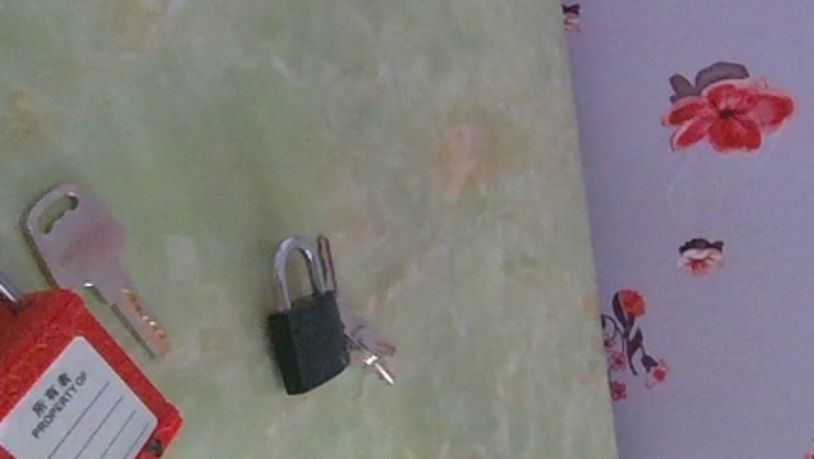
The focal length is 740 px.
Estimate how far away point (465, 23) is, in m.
0.444
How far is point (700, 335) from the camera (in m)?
0.737
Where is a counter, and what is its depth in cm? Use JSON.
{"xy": [284, 6], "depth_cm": 27.2}
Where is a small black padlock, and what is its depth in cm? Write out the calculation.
Location: (307, 345)
Edges: (282, 243), (320, 385)
Size in pixels = √((320 − 282)² + (385 − 243)²) = 147 px
Actual size ≈ 5.0 cm
Depth = focal length × actual size / size in pixels = 740 × 5.0 / 147 = 25.2 cm
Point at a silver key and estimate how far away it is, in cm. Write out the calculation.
Location: (85, 254)
Edges: (48, 193), (143, 351)
Size in pixels = √((143 − 48)² + (351 − 193)²) = 184 px
Actual size ≈ 4.7 cm
Depth = focal length × actual size / size in pixels = 740 × 4.7 / 184 = 18.9 cm
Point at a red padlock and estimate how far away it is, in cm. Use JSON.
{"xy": [40, 424], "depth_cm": 14.7}
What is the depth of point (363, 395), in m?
0.298
